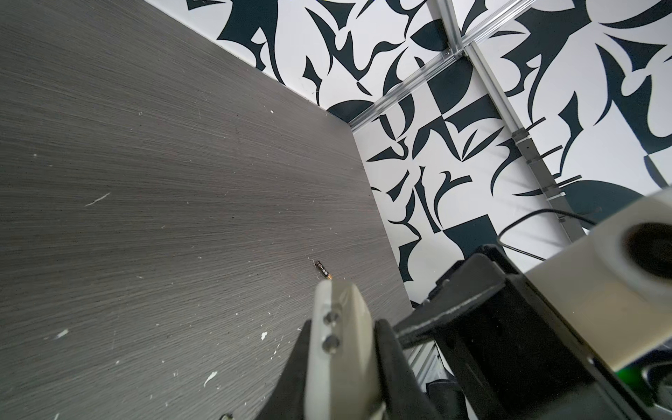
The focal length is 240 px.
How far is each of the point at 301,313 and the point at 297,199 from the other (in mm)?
206

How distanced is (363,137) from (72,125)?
785 millimetres

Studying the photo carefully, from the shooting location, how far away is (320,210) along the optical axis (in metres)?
0.540

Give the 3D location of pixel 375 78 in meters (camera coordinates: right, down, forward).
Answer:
(0.099, -0.373, 0.768)

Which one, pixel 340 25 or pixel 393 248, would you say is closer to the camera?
pixel 340 25

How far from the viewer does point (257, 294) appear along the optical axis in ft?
1.117

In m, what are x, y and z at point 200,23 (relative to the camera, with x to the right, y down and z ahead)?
(-0.285, -0.325, 0.460)

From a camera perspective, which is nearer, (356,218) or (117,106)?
(117,106)

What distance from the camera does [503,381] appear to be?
0.438 ft

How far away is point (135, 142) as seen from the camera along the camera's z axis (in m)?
0.289

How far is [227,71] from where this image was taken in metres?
0.470

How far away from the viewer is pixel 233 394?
27.2cm

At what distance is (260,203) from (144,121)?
185 millimetres

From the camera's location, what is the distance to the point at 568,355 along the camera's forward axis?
0.357 feet

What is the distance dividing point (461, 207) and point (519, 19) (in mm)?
523

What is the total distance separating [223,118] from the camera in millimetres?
416

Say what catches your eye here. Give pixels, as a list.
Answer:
- white remote (345, 363)

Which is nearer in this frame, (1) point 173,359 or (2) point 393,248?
(1) point 173,359
